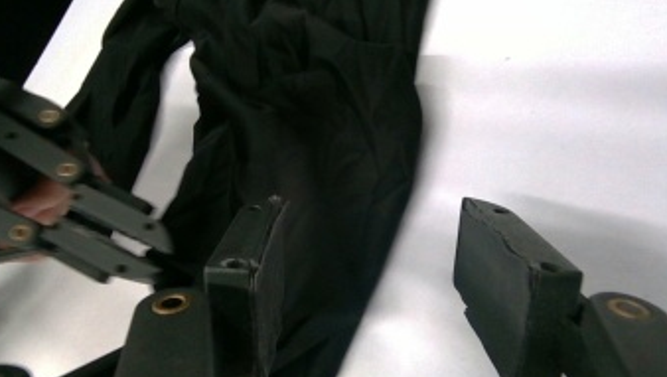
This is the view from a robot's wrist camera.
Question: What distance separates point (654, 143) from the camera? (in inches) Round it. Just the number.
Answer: 5

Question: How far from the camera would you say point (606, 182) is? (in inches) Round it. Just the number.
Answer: 5

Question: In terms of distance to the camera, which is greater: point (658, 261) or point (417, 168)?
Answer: point (417, 168)

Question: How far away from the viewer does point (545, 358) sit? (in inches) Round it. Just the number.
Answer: 3

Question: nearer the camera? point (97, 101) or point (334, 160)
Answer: point (334, 160)

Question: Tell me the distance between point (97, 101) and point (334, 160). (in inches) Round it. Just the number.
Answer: 9

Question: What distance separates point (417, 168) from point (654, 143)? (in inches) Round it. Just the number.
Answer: 3

